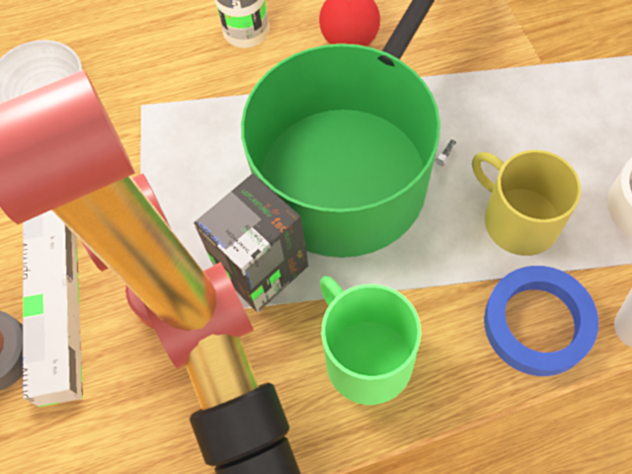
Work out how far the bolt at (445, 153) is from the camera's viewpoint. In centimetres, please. 82.7 centimeters
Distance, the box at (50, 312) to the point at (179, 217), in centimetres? 16.8 centimeters
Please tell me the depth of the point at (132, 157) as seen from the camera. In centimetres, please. 85.9 centimeters
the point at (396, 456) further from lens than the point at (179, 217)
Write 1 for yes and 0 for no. 1
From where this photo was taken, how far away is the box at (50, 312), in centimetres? 73.9 centimeters
